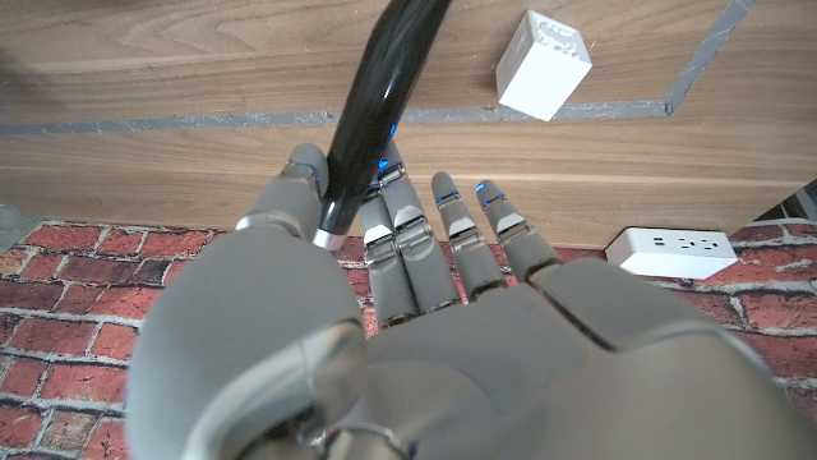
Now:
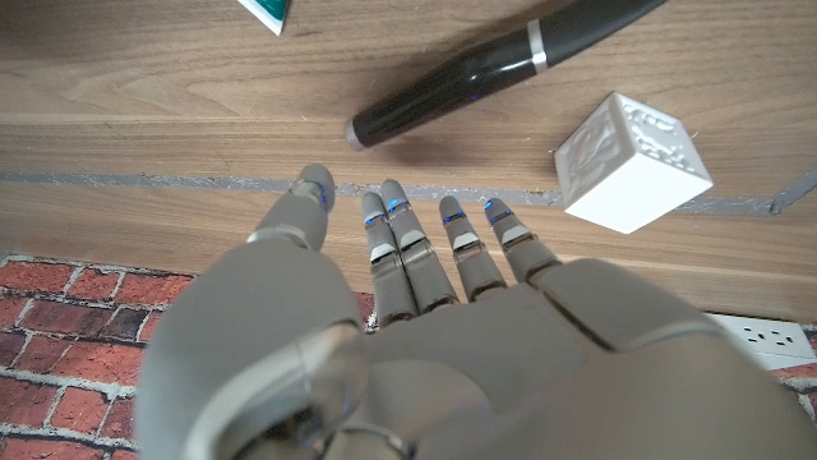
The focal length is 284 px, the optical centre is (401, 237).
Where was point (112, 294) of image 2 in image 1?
[137, 250]
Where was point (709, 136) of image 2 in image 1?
[603, 44]
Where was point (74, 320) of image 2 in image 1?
[105, 271]
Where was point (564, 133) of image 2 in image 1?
[499, 49]
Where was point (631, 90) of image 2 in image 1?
[540, 7]
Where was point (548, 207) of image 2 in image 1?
[500, 123]
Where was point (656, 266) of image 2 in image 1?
[597, 179]
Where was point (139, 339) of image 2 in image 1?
[164, 283]
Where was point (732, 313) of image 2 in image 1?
[673, 228]
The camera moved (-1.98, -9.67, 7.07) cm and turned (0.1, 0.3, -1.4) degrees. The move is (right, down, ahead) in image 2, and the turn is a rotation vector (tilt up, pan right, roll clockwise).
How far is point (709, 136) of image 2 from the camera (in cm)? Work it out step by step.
In image 1: (603, 44)
Lens distortion: small, but non-square pixels can throw off triangulation
Depth by eye ≈ 19.5 cm
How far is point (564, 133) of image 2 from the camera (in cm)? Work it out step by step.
In image 1: (499, 49)
Lens distortion: small, but non-square pixels can throw off triangulation
Depth by eye ≈ 20.9 cm
